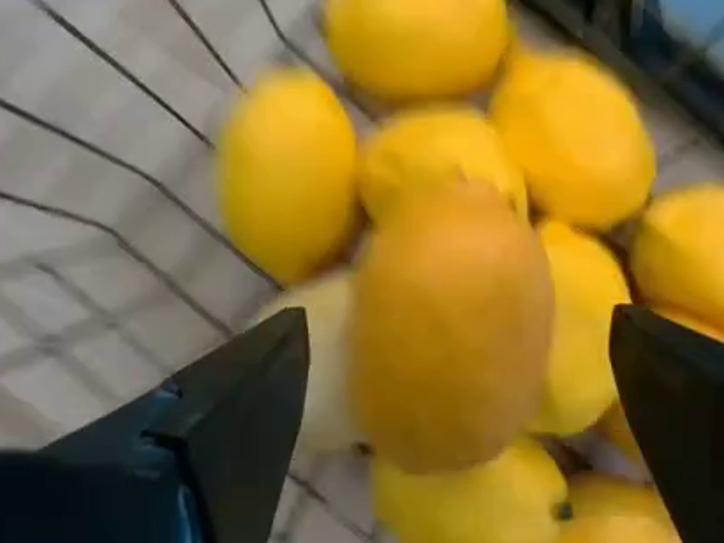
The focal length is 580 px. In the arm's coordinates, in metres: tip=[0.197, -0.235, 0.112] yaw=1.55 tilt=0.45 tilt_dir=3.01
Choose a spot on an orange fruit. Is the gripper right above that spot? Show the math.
Orange fruit: pixel (450, 321)
Spot straight below the gripper: (445, 333)
Gap right in the image ≈ 0.001 m
Gap up in the image ≈ 0.002 m
Image right, in the arm's axes = (cos(yaw), sin(yaw)) = (cos(1.55), sin(1.55)) = (0.021, 1.000)
Image up, in the arm's axes = (-sin(yaw), cos(yaw)) = (-1.000, 0.021)
Move = gap right × image right + gap up × image up = 0.001 × (0.021, 1.000) + 0.002 × (-1.000, 0.021) = (-0.002, 0.001) m
New position = tip + move = (0.197, -0.235) + (-0.002, 0.001) = (0.195, -0.234) m
Distance to move = √((-0.002)² + 0.001²) = 0.002 m
Lined up (within 0.02 m)? 0.002 < 0.02, so yes
